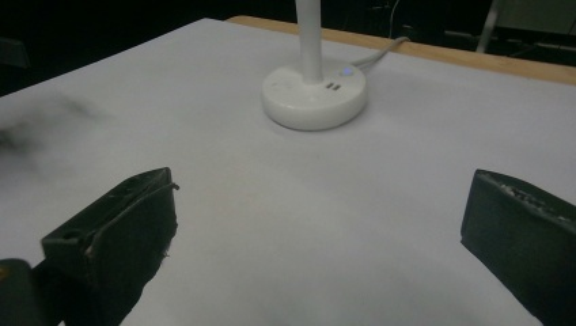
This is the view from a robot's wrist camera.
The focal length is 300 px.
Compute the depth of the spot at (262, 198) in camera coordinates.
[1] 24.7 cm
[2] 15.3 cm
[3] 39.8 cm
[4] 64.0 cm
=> 1
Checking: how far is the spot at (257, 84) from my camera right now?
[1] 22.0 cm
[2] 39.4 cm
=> 2
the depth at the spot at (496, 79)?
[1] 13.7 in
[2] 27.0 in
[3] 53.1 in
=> 1
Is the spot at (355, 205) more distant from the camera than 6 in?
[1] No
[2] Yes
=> 2
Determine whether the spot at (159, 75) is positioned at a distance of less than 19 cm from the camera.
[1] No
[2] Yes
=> 1
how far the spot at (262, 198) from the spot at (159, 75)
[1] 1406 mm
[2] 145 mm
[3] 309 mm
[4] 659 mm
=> 3
